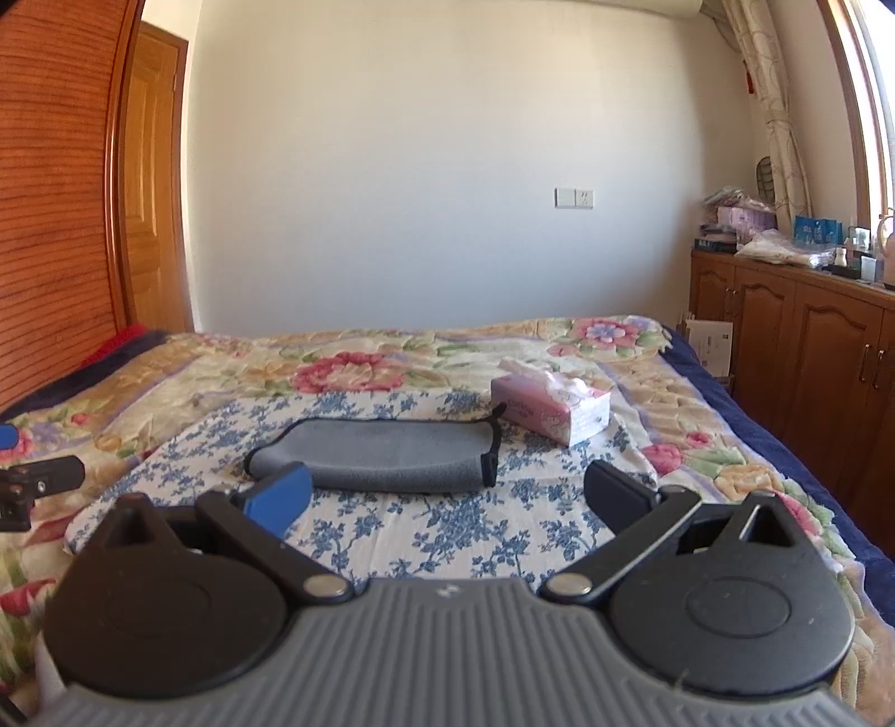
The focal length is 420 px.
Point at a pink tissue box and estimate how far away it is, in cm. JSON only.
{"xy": [573, 423], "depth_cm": 50.4}
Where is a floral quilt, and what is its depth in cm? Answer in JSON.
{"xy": [188, 407], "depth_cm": 71.2}
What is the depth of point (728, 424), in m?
0.579
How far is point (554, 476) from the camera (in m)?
0.453
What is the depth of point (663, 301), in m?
1.756
